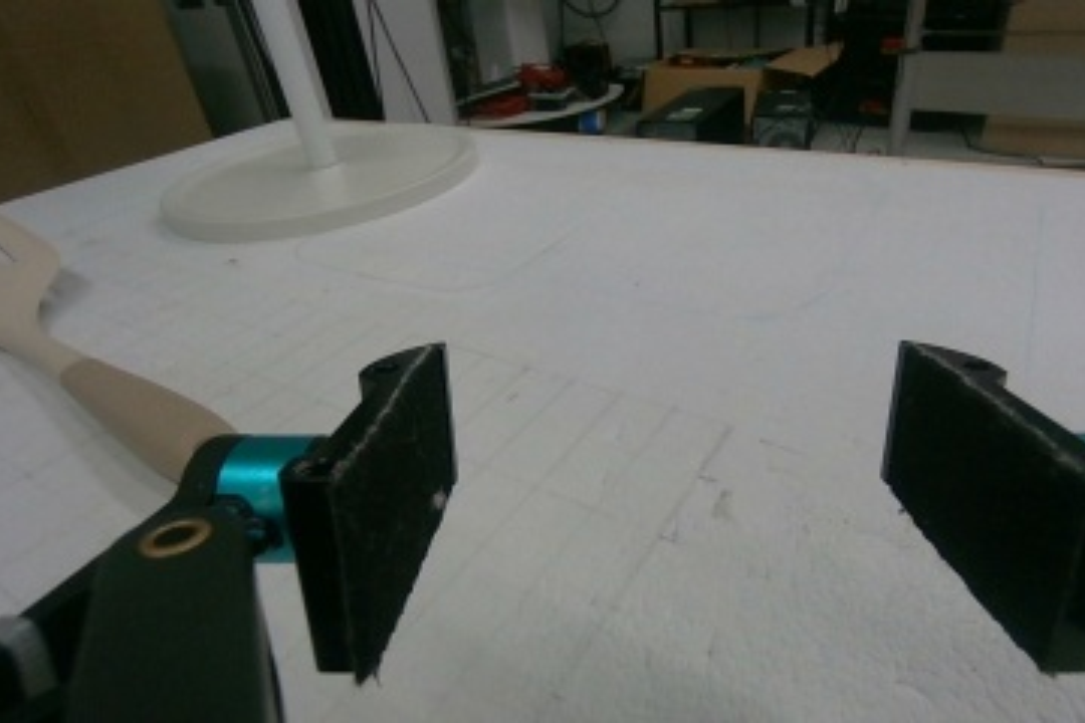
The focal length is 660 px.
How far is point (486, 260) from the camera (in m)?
0.319
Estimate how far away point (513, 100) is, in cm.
291.3
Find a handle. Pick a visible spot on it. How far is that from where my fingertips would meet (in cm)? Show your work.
Where the fingertips would meet: at (654, 398), depth ≈ 11.2 cm
Handle: at (161, 423), depth ≈ 20.6 cm
Ahead = object depth - fingertip depth = 20.6 - 11.2 = 9.4 cm
Right of the fingertips ≈ -14.9 cm
Down from the fingertips ≈ 1.3 cm
Straight-line distance = sqrt(ahead^2 + right^2 + down^2) = sqrt(9.4^2 + (-14.9)^2 + 1.3^2) = 17.7 cm
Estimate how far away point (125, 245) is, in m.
0.393
